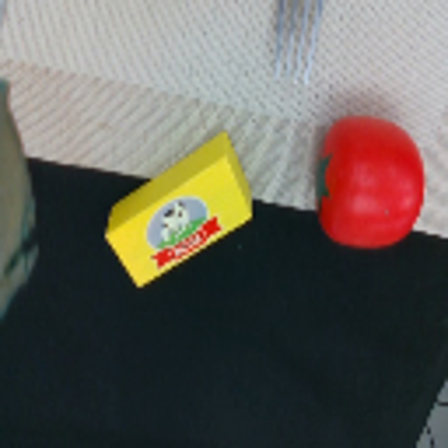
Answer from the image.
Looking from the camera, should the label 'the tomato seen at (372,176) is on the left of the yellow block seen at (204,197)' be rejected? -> Yes.
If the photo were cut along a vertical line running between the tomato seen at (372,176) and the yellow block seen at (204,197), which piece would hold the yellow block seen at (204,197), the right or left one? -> Left.
